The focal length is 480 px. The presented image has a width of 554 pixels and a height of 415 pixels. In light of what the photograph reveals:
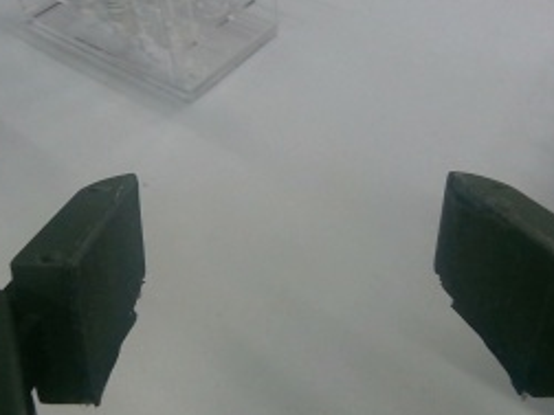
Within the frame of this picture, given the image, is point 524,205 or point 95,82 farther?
point 95,82

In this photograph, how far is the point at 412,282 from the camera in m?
0.193

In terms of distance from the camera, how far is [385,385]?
0.551ft

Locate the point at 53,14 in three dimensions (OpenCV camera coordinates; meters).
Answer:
(-0.152, -0.132, 0.319)

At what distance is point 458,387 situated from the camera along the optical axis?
0.167 meters

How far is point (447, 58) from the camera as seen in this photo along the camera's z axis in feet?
0.923

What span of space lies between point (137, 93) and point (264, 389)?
0.181 meters

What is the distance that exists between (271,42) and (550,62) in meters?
0.161

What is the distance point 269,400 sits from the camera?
164 mm

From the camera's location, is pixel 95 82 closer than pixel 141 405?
No

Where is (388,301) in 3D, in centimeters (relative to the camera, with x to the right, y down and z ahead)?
(4.3, 3.7, 18.7)

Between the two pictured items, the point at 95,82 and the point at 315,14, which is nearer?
the point at 95,82

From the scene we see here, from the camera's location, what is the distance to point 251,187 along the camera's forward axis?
22.4 cm

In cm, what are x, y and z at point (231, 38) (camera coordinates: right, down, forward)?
(-2.8, -10.3, 29.1)

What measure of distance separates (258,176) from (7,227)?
117 mm

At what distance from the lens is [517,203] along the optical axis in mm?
87

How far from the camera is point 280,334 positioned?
17.9cm

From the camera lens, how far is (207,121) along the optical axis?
0.252m

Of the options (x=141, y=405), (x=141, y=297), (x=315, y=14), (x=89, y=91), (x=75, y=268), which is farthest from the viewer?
(x=315, y=14)

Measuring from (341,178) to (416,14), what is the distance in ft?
0.494

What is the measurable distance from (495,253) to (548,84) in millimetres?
223

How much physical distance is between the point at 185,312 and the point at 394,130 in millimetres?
138

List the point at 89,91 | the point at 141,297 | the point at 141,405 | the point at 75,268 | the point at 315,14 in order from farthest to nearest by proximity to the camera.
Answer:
the point at 315,14, the point at 89,91, the point at 141,297, the point at 141,405, the point at 75,268
